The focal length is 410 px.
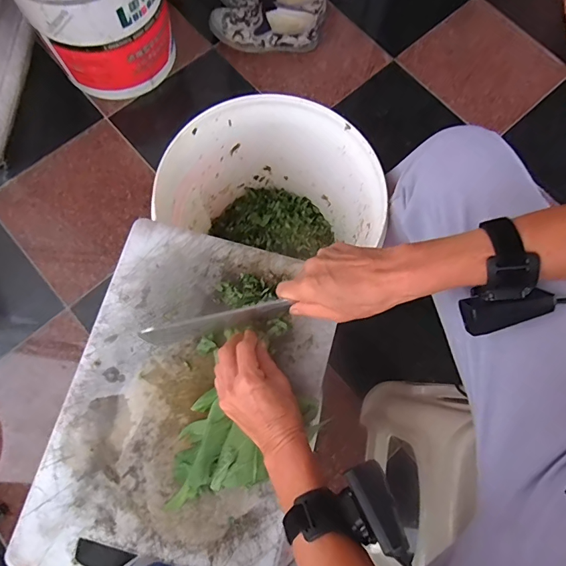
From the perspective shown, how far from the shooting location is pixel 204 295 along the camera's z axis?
491 mm

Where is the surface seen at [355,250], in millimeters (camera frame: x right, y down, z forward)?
(66, -30, 373)

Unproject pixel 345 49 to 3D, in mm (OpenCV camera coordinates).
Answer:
(151, -564, 979)

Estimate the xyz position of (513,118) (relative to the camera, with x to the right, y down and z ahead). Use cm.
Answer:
(53.6, -38.4, 94.5)

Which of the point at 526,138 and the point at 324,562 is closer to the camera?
the point at 324,562

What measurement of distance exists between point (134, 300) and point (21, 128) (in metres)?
0.766

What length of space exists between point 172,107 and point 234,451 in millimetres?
986

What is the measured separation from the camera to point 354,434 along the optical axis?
768 mm

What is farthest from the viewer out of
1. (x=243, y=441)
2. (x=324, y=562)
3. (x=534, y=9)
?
(x=534, y=9)

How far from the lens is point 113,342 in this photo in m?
0.481

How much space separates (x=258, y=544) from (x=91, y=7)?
0.854m

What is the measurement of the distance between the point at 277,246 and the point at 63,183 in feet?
1.617

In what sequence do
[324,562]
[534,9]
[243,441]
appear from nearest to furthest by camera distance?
[324,562] < [243,441] < [534,9]

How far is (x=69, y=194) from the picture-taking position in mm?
858

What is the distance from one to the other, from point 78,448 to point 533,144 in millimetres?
1074

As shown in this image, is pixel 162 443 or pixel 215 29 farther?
pixel 215 29

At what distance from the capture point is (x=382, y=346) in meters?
0.807

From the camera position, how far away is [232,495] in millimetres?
449

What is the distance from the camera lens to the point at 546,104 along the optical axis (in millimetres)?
957

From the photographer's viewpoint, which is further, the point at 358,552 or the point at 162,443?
the point at 162,443

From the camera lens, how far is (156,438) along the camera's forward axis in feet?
1.505

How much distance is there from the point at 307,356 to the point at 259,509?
17.3cm

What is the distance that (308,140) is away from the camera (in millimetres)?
646
